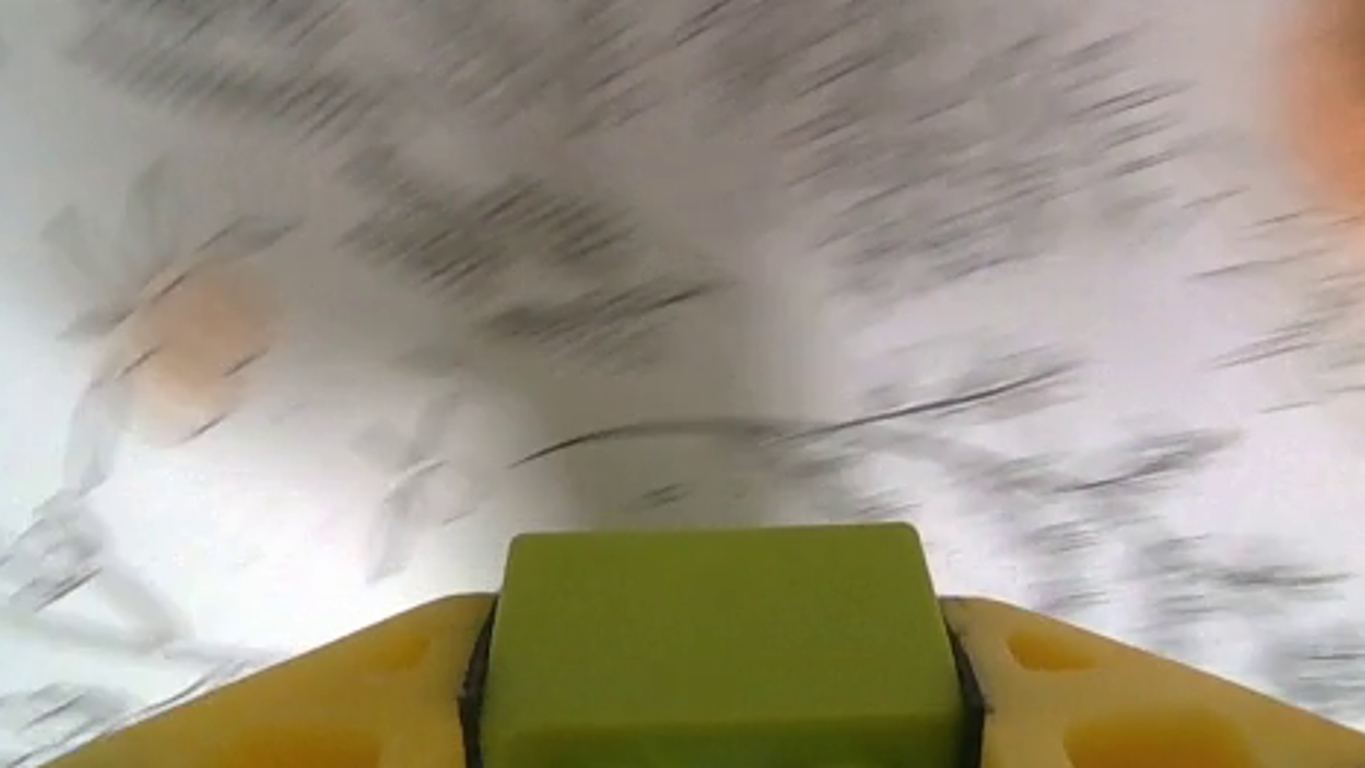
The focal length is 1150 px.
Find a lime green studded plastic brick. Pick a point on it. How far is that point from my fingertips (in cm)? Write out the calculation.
Where the fingertips would meet: at (720, 657), depth ≈ 9.4 cm
Lime green studded plastic brick: at (724, 707), depth ≈ 7.3 cm
Ahead = object depth - fingertip depth = 7.3 - 9.4 = -2.1 cm
Right of the fingertips ≈ 0.0 cm
Down from the fingertips ≈ -0.4 cm
Straight-line distance = sqrt(ahead^2 + right^2 + down^2) = sqrt((-2.1)^2 + 0.0^2 + (-0.4)^2) = 2.1 cm
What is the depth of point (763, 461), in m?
0.129
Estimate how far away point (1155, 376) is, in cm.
13.9
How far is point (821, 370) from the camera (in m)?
0.127
